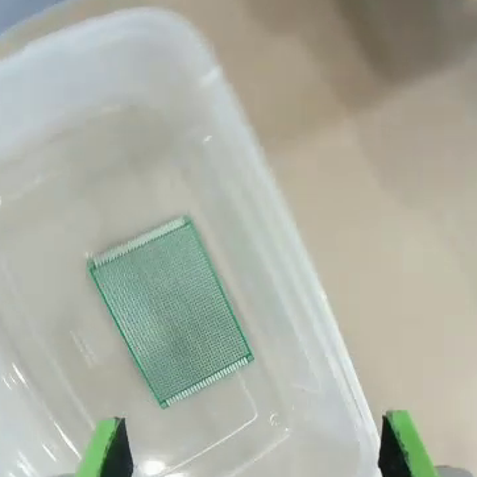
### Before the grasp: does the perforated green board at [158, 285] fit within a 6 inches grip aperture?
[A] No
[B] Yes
B

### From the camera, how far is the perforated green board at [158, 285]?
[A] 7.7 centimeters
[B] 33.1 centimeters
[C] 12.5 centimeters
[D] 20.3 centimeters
B

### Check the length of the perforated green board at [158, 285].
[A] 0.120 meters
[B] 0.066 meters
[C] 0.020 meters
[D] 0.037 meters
A

